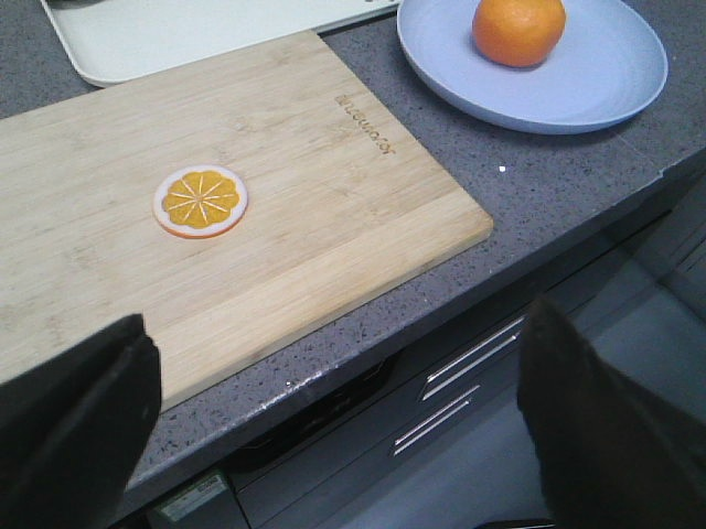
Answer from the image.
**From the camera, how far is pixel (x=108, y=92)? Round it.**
I'd estimate 39 centimetres.

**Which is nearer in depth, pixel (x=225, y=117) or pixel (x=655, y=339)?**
I'd say pixel (x=225, y=117).

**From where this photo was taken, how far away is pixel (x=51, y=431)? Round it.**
Pixel (x=51, y=431) sits about 7 centimetres away.

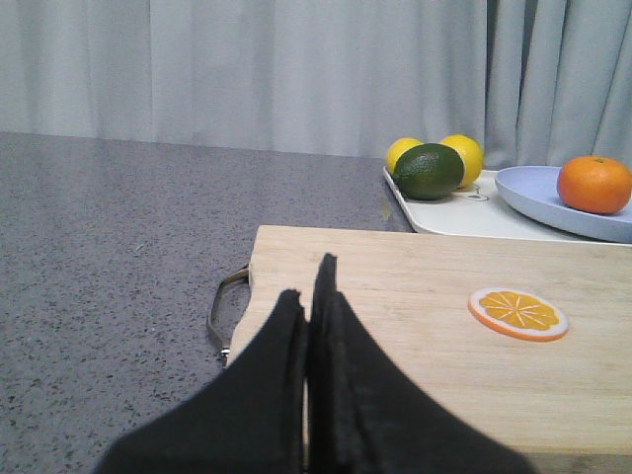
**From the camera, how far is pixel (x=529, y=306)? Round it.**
I'd estimate 31 centimetres.

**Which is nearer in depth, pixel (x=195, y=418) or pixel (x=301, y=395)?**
I'd say pixel (x=195, y=418).

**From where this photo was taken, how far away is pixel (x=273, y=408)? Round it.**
Pixel (x=273, y=408) sits about 7 centimetres away.

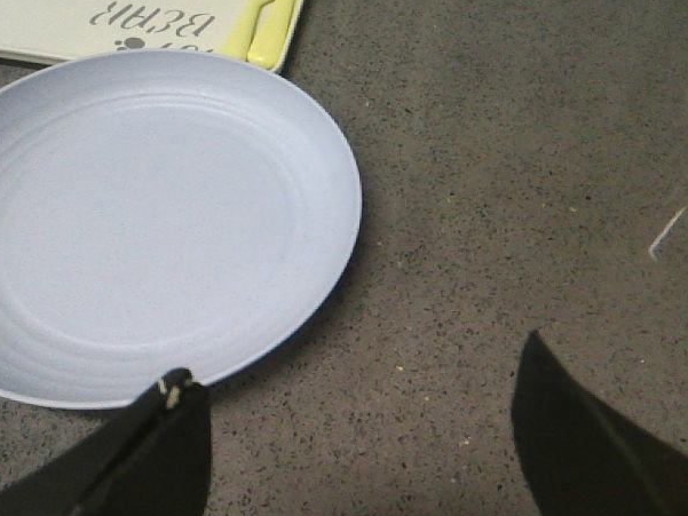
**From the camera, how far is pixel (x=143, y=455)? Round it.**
I'd estimate 9 centimetres.

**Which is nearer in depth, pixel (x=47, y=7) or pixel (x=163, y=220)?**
I'd say pixel (x=163, y=220).

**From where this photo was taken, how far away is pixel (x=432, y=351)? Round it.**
Pixel (x=432, y=351) sits about 28 centimetres away.

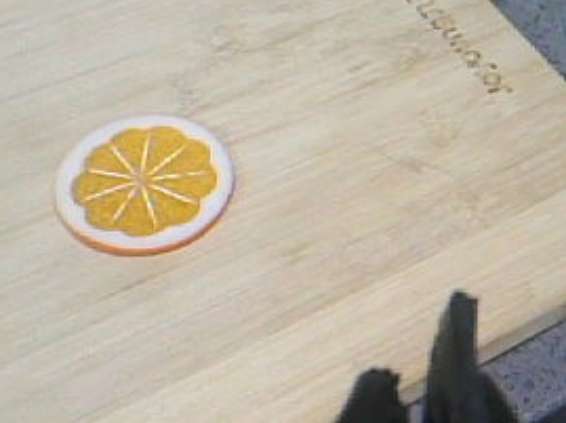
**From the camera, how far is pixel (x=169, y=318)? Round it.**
I'd estimate 33 centimetres.

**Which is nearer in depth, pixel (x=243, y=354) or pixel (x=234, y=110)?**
I'd say pixel (x=243, y=354).

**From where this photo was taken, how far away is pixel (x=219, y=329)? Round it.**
Pixel (x=219, y=329) sits about 32 centimetres away.

